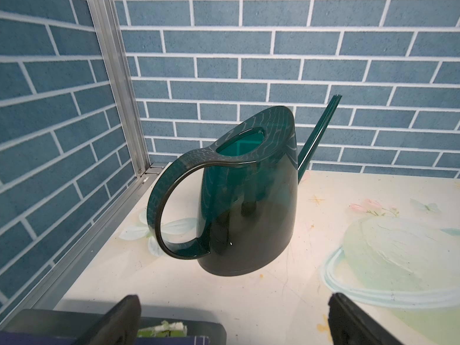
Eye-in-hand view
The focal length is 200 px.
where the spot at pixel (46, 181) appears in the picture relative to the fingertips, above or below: above
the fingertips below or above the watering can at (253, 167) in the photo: below
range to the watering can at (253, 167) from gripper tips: 0.12m
